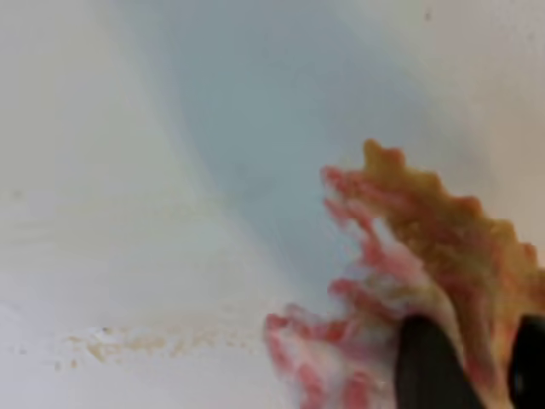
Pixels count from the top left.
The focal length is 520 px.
Operator: What's the camera's distance to pixel (53, 92)? (in centimetres)
Robot: 20 cm
Operator: What's the camera's distance to pixel (259, 99)? (in centimetres)
Robot: 20 cm
Operator: What's the camera's distance to pixel (144, 294)? (in centimetres)
Robot: 21 cm
Operator: What's the camera's distance to pixel (343, 14)? (in centimetres)
Robot: 19 cm
